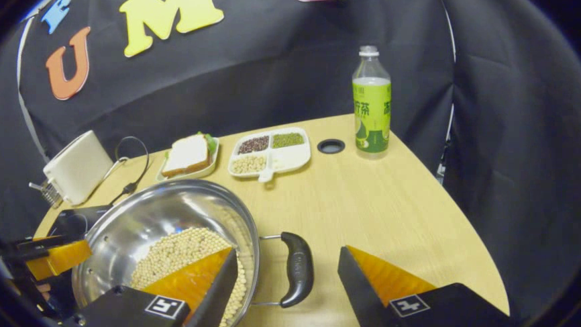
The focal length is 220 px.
As for the pot @ <149, 217> and pixel <253, 117>, the farther away is pixel <253, 117>.
As for pixel <271, 175> and pixel <391, 238>, the farther away is pixel <271, 175>.
As for pixel <278, 38> and pixel <398, 280>, the farther away is pixel <278, 38>.
As for pixel <204, 112> and pixel <321, 235>, the farther away is pixel <204, 112>.
In the real scene, the pot @ <149, 217> and pixel <271, 175> are separated by 21.2 cm, point to point.
The distance of pixel <391, 238> from pixel <278, 38> is about 60.4 cm.
